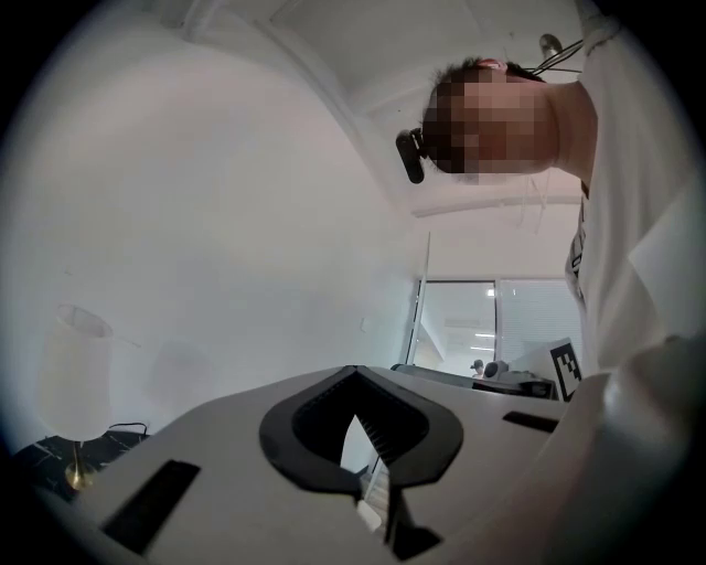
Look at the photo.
How do the spot at [482, 283] and the spot at [282, 337] compare, which is closer to the camera? Answer in a sentence.
Answer: Of the spot at [482, 283] and the spot at [282, 337], the one in front from the camera's view is the spot at [282, 337].
At what distance from the camera does the spot at [502, 209] appear (cm)? Answer in a sentence.
Answer: The photo places the spot at [502, 209] at a depth of 170 cm.
What's the camera's distance to the spot at [419, 191] (cm)? Answer in a sentence.
Answer: In this image, the depth of the spot at [419, 191] is roughly 205 cm.
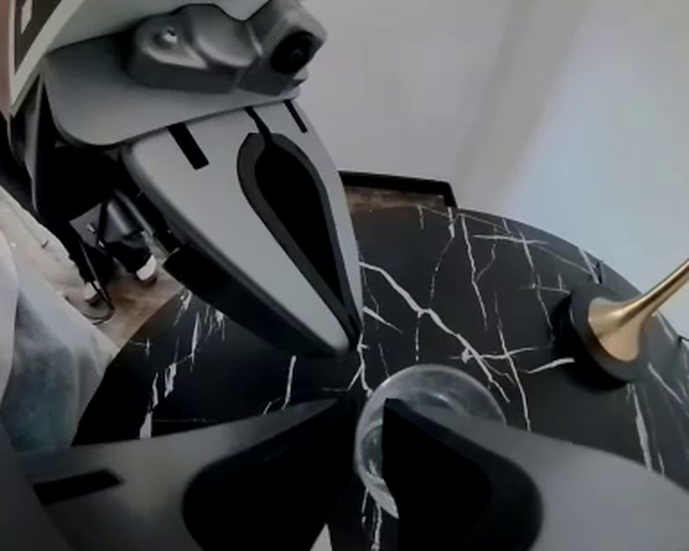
How do the spot at [460, 36] and the spot at [268, 279] compare, which is closer to the camera? Answer in a sentence.
Answer: Of the spot at [460, 36] and the spot at [268, 279], the one in front from the camera's view is the spot at [268, 279].
At what distance from the camera does the spot at [445, 248] appear (cm)? Answer in a sentence.
Answer: The photo places the spot at [445, 248] at a depth of 32 cm.
What's the camera's distance to the spot at [393, 126] (cm)? Answer in a sentence.
Answer: In this image, the depth of the spot at [393, 126] is roughly 126 cm.
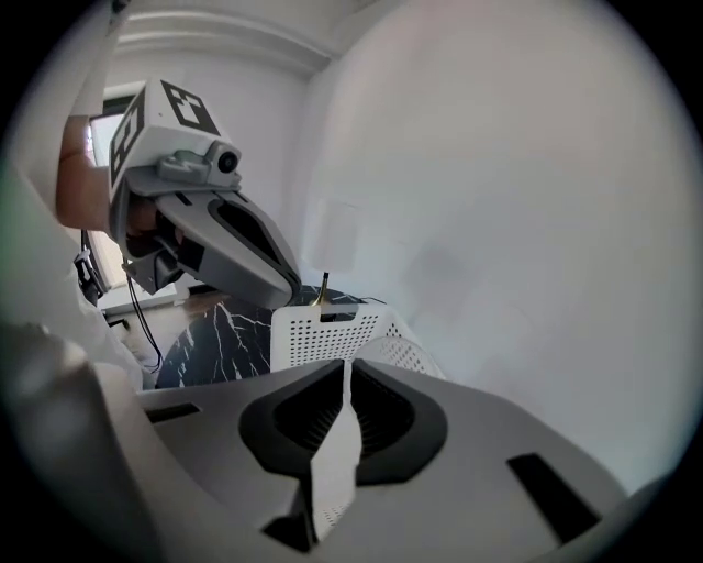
How do the spot at [301, 205] and the basket at pixel [331, 337] compare, which is closer to the camera? Answer in a sentence.
Answer: Of the spot at [301, 205] and the basket at pixel [331, 337], the one in front from the camera's view is the basket at pixel [331, 337].
At what distance from the camera does the spot at [484, 196] appear (cm)? Answer in a sentence.
Answer: The photo places the spot at [484, 196] at a depth of 36 cm.
What's the camera's distance to the spot at [359, 329] (cm)? Answer in a sentence.
Answer: In this image, the depth of the spot at [359, 329] is roughly 37 cm.
